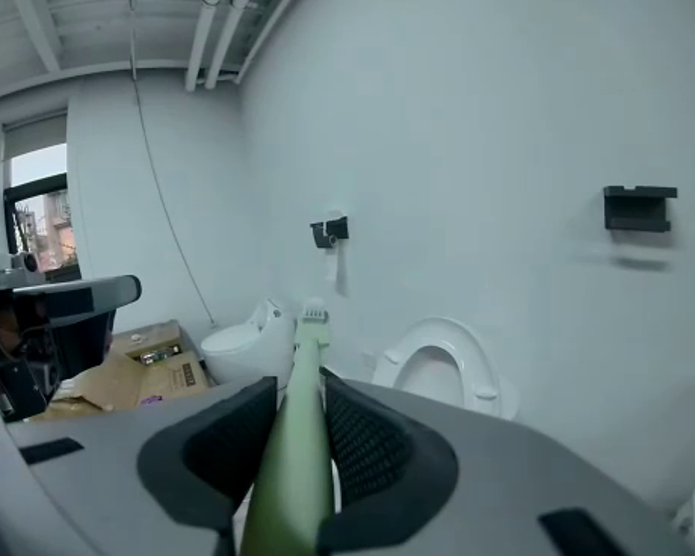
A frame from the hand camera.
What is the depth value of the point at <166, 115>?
about 1296 millimetres

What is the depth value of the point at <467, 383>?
about 466 millimetres

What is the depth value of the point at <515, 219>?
about 597 millimetres

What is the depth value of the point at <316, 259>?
about 1380 millimetres

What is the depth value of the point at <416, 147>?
about 752 millimetres

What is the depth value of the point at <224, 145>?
about 1667 millimetres

